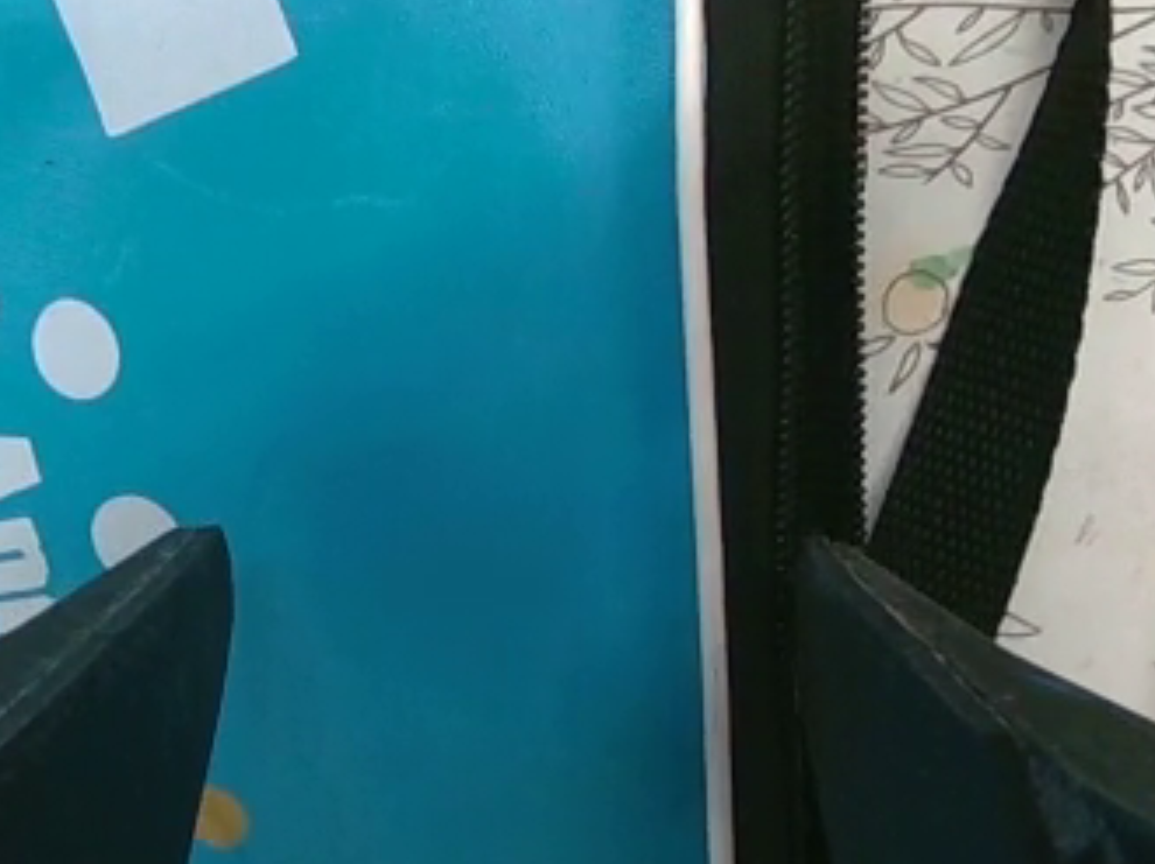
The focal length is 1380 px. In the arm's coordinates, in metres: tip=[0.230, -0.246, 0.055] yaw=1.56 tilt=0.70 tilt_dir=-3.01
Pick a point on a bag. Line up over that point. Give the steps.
Bag: at (187, 33)
Going straight down, the gripper lands at: (512, 564)
Offset right in the image ≈ -0.036 m
Offset up in the image ≈ 0.058 m
Image right, in the arm's axes = (cos(yaw), sin(yaw)) = (cos(1.56), sin(1.56)) = (0.011, 1.000)
Image up, in the arm's axes = (-sin(yaw), cos(yaw)) = (-1.000, 0.011)
Move = offset right * image right + offset up * image up = -0.036 * (0.011, 1.000) + 0.058 * (-1.000, 0.011) = (-0.058, -0.035) m
New position = tip + move = (0.230, -0.246) + (-0.058, -0.035) = (0.172, -0.281) m
Distance to move = sqrt((-0.058)^2 + (-0.035)^2) = 0.068 m
Lined up to begin with (within 0.02 m)? 0.068 >= 0.02, so no
